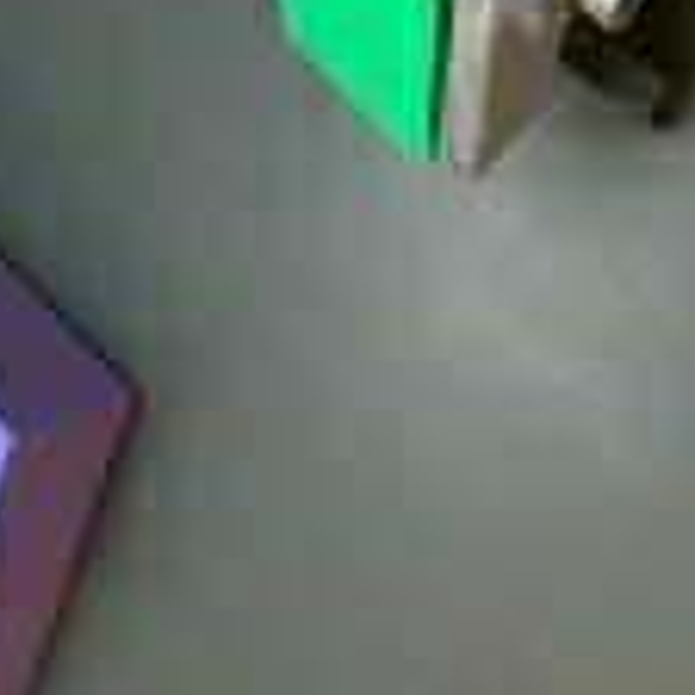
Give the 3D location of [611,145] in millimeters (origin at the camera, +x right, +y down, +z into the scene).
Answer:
(60, -35, 221)

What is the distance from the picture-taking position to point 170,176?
0.267 metres

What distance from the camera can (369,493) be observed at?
25.2 cm

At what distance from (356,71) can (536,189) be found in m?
0.094

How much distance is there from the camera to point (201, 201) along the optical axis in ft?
0.864

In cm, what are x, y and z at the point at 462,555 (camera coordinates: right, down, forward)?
(2.8, 3.8, 24.4)

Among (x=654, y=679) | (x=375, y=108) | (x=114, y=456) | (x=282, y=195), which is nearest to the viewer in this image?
(x=375, y=108)

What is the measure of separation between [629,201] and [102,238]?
146 mm

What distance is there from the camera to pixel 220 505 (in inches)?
10.62

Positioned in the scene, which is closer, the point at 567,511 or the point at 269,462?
the point at 567,511

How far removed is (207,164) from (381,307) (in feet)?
0.187

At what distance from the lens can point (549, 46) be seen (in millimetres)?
133

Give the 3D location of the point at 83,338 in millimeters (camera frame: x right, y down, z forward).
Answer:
(-76, -2, 282)

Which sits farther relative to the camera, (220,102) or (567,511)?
(220,102)

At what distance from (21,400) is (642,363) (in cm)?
14.8

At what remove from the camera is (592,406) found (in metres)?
0.228

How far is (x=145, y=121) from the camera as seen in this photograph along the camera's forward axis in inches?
10.54

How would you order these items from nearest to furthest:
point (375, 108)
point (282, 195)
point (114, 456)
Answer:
point (375, 108) < point (282, 195) < point (114, 456)

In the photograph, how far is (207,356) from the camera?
0.876 ft

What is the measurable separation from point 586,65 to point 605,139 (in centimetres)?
4.9

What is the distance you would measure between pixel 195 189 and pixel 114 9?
0.046 m

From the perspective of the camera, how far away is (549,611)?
0.237m

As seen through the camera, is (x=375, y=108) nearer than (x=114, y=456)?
Yes
